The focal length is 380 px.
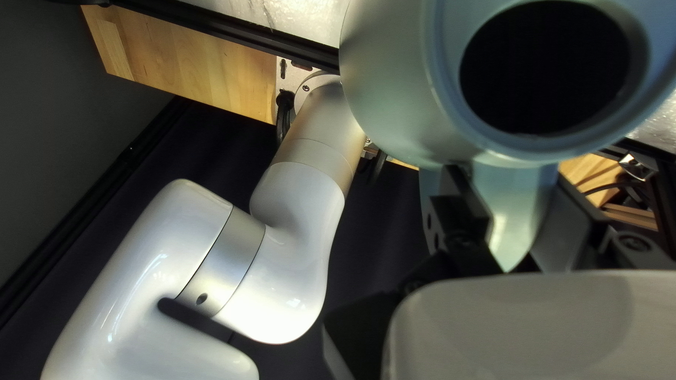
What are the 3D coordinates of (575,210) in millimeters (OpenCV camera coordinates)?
(73, 4, 117)

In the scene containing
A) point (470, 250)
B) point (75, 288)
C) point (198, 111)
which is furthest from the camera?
point (198, 111)

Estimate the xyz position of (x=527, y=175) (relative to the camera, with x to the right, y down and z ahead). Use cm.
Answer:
(6.5, -0.8, 13.0)

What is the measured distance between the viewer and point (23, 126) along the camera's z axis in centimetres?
52.9

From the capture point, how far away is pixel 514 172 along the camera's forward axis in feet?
0.43

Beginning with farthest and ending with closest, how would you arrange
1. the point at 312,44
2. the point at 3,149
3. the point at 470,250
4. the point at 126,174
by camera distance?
the point at 126,174 > the point at 3,149 > the point at 312,44 > the point at 470,250

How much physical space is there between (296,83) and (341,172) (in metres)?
0.16

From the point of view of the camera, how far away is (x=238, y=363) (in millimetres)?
322

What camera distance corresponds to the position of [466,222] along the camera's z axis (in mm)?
121

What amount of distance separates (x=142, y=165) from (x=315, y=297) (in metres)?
0.59

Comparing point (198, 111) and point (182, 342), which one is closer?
point (182, 342)

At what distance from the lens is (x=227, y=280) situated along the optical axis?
32.2cm

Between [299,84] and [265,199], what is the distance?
186 mm

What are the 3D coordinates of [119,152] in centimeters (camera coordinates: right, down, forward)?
(-43.3, -9.2, 74.6)

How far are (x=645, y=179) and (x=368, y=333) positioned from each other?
496 mm

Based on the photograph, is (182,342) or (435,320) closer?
(435,320)

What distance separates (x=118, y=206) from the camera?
717mm

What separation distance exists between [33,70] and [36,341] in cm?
40.0

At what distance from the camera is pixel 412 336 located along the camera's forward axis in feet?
0.22

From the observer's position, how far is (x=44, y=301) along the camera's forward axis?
1.990ft

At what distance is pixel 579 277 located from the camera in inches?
3.03

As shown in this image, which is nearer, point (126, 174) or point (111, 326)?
point (111, 326)
